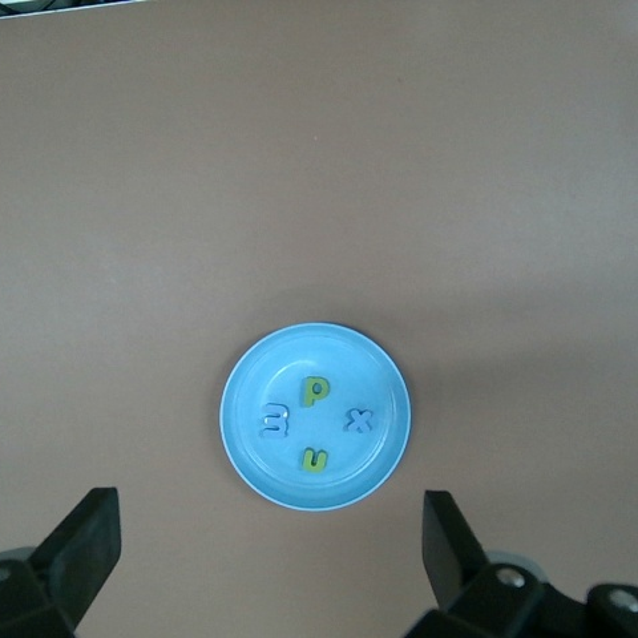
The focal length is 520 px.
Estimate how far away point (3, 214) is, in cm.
54.7
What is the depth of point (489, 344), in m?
0.571
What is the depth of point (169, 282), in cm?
55.6
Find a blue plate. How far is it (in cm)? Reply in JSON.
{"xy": [315, 412], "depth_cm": 56.2}
